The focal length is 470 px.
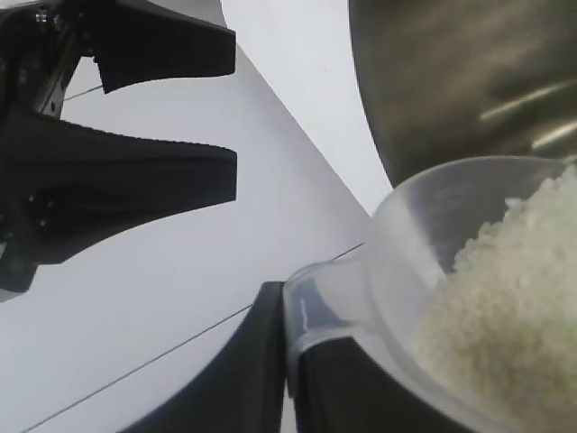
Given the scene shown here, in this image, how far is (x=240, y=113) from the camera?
2.117 ft

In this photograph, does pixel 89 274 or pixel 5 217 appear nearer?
pixel 5 217

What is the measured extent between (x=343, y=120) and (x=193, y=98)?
1.005ft

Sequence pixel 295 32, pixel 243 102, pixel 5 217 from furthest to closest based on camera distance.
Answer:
pixel 243 102, pixel 295 32, pixel 5 217

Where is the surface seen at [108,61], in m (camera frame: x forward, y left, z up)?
(0.222, 0.088, 0.068)

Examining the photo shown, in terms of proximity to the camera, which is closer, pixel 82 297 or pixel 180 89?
pixel 82 297

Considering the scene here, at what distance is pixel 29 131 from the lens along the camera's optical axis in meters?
0.128

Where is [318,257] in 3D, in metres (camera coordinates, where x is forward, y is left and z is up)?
(0.523, -0.027, -0.060)

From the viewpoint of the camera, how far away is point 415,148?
0.640ft

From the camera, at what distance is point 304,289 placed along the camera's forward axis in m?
0.113

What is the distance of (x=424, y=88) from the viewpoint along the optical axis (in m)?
0.191

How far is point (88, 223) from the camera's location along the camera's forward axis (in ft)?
0.498

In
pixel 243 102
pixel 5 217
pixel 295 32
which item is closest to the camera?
pixel 5 217

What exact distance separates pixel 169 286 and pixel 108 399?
0.408 ft

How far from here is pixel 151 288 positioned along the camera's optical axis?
52.2cm

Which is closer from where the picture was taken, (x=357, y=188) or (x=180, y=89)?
(x=357, y=188)

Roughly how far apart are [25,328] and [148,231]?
0.539 feet

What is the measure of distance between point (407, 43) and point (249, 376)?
0.150 m

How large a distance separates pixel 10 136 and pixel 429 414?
12.3cm

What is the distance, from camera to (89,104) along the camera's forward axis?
0.668m

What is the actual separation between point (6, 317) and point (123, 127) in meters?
0.274

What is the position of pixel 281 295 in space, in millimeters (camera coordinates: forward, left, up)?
(109, 3, -21)

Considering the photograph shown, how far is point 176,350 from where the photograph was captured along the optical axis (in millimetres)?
485
